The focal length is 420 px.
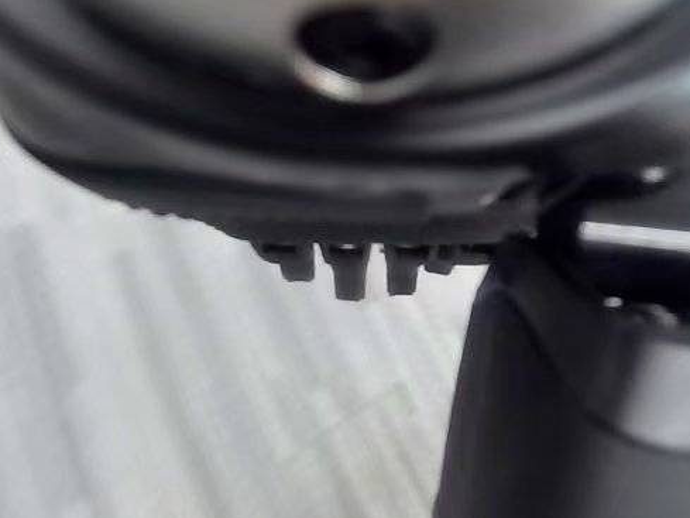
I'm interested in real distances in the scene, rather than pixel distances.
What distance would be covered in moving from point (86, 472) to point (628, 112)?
0.670 metres

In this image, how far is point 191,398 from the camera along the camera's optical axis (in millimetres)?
620

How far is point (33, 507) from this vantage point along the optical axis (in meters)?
0.502

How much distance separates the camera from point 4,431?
52.2cm

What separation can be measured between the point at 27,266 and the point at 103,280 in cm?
8.9

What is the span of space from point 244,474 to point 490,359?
2.126ft

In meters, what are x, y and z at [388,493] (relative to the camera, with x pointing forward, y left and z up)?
(0.683, -0.073, -0.398)

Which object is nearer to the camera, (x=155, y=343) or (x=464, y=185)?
(x=464, y=185)

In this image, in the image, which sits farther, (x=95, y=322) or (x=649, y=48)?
(x=95, y=322)

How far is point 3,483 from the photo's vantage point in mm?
499

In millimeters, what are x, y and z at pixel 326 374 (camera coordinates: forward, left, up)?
(720, 32, -202)

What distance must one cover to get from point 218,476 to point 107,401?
17.9 centimetres

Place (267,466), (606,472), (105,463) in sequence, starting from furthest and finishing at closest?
(267,466)
(105,463)
(606,472)

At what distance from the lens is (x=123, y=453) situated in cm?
56.3

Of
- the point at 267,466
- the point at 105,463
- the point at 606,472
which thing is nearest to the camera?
the point at 606,472

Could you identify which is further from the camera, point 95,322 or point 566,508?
point 95,322

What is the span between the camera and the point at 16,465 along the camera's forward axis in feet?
1.680

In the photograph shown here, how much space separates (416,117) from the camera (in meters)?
0.048

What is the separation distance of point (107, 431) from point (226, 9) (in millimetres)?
650

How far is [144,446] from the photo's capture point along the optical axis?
1.887ft

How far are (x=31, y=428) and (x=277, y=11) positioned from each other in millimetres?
658

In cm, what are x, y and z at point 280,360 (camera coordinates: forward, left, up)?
(69.7, 10.7, -17.0)

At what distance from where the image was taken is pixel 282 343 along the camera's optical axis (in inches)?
27.94
